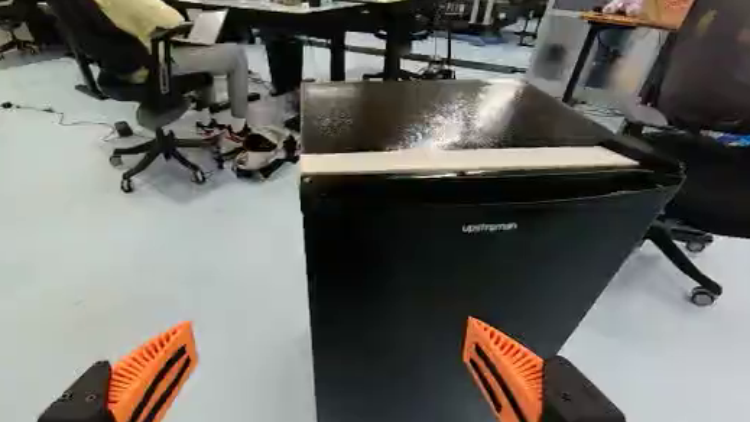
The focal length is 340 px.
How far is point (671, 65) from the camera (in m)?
1.159
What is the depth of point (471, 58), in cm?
399.3
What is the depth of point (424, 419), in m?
0.782
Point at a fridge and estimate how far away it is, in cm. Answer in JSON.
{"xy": [434, 296], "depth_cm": 50.9}
